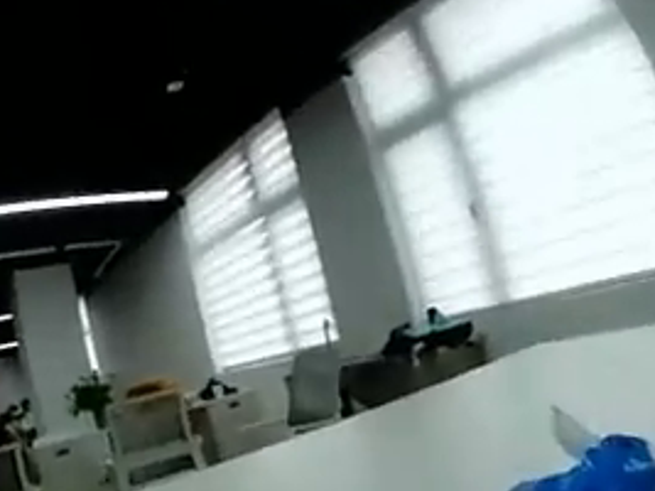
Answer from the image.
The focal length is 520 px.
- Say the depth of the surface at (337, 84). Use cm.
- 339.2 cm
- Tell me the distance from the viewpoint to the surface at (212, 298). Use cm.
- 496.7 cm
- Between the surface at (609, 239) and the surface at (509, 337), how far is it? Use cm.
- 74.6 cm
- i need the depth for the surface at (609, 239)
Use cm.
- 208.6 cm
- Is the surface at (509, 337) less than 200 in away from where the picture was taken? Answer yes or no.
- yes
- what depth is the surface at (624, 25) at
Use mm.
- 1900 mm
